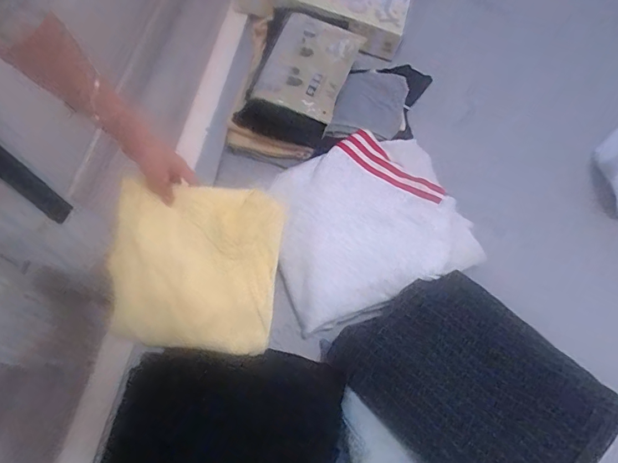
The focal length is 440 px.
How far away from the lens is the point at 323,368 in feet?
2.179

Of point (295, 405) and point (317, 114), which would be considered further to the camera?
point (317, 114)

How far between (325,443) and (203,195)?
0.398 m

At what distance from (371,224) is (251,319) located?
0.247 metres

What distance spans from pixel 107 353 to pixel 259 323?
0.805ft

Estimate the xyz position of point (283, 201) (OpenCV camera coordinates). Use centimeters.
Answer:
(-4.4, -5.1, 75.3)

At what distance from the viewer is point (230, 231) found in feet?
2.169

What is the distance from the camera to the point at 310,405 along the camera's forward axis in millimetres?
646

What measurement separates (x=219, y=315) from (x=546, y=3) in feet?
3.459

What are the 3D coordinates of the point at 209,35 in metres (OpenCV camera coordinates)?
(-0.471, -0.926, 2.054)

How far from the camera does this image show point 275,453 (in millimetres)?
616

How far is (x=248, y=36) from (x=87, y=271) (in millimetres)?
552

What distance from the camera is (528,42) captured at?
1.118 metres

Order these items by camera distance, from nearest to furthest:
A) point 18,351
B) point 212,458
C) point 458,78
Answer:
1. point 212,458
2. point 18,351
3. point 458,78

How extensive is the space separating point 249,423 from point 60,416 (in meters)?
0.873

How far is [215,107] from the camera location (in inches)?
32.95

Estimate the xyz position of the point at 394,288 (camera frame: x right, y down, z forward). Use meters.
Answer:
(0.132, 0.088, 0.684)

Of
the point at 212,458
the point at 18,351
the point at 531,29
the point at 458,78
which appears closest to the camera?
the point at 212,458

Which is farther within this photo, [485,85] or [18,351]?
[485,85]

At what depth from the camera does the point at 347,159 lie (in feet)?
2.522

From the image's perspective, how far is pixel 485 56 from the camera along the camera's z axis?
121.9 centimetres

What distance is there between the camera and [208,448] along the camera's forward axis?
617 mm

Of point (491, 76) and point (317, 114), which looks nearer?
point (317, 114)
